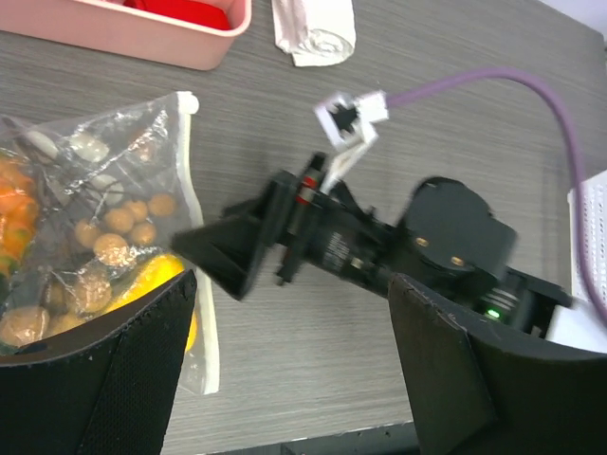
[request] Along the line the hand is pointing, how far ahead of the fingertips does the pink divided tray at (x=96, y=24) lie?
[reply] 250 mm
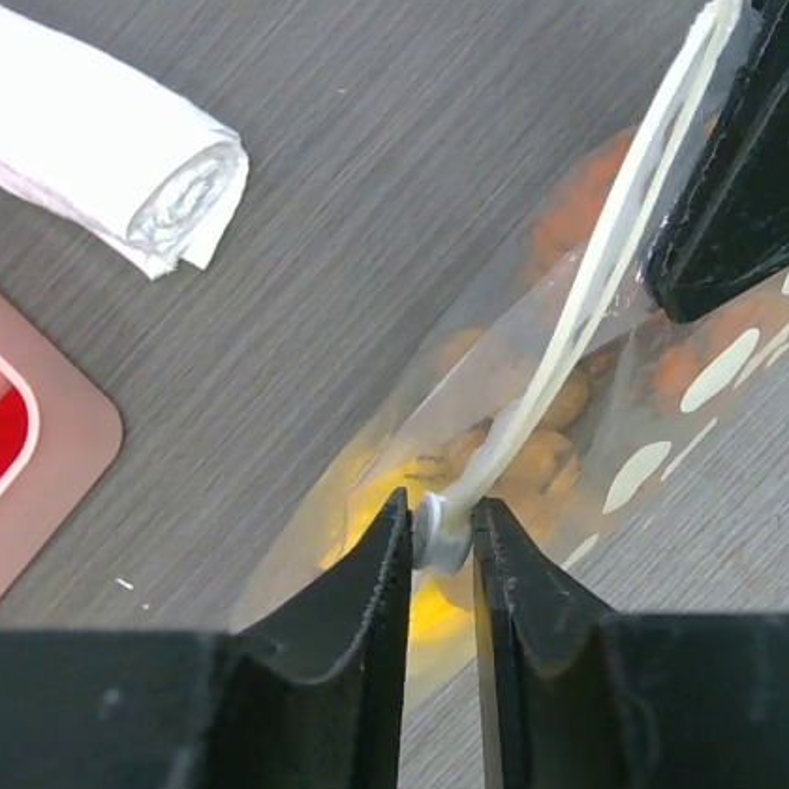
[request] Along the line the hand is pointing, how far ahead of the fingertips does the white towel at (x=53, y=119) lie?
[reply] 262 mm
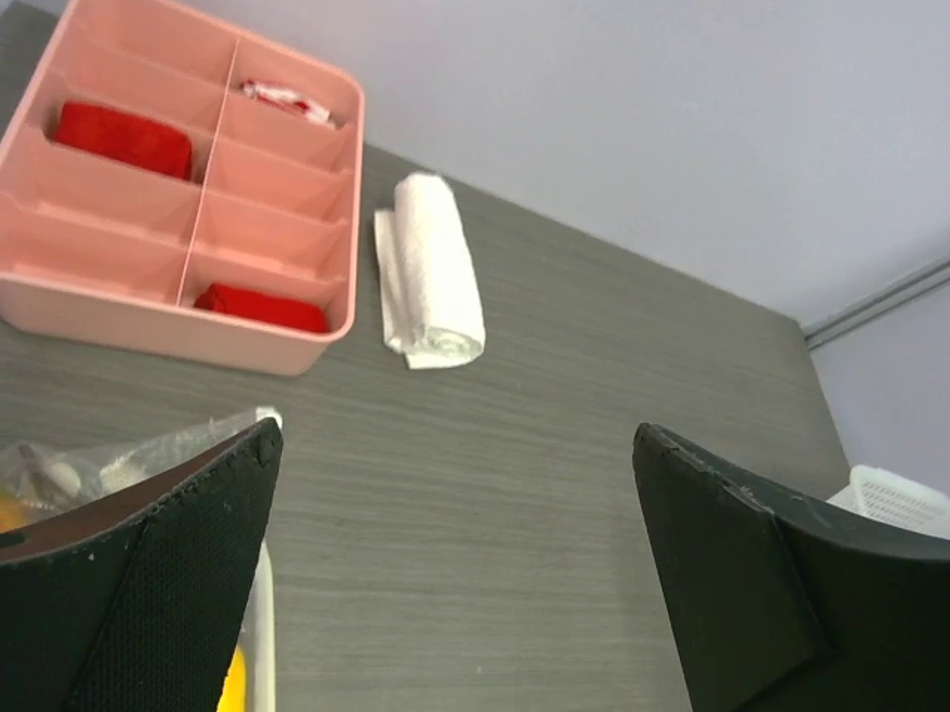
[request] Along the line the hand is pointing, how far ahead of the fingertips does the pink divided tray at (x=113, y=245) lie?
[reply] 236 mm
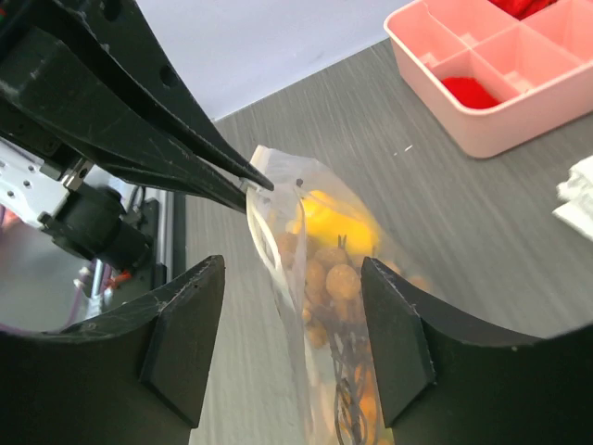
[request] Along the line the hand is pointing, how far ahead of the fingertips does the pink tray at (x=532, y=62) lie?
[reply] 327 mm
